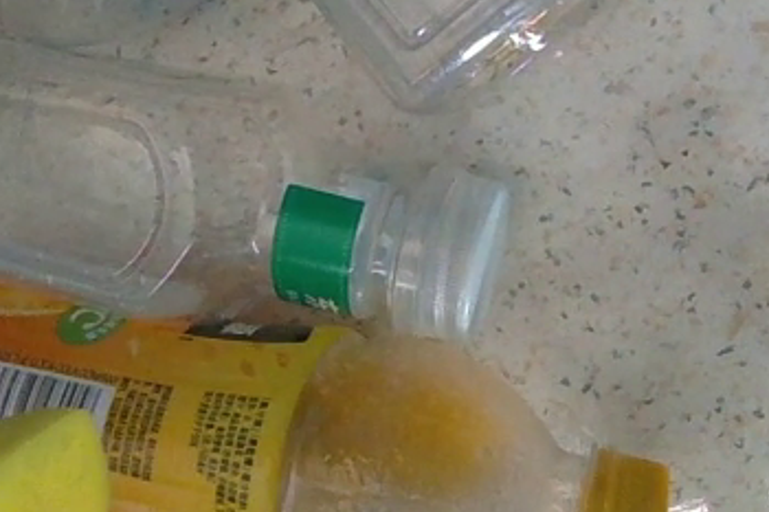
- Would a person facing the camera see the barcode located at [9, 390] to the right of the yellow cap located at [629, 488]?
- Yes
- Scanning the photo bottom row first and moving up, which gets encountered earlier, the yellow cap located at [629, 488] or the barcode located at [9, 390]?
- The yellow cap
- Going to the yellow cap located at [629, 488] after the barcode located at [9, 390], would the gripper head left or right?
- Right
